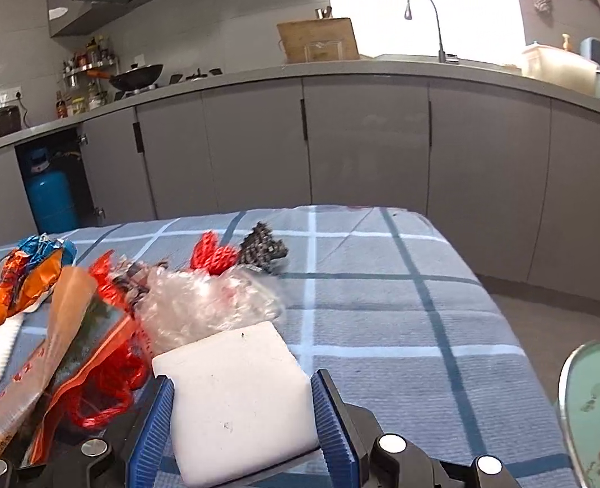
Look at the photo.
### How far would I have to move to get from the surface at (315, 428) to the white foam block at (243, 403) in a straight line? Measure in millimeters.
Roughly 26 mm.

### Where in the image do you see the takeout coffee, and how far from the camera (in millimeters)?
I can't see the takeout coffee here.

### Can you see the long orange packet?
Yes.

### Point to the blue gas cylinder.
(50, 201)

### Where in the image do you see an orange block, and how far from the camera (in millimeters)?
I don't see an orange block.

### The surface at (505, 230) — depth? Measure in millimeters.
Roughly 1048 mm.

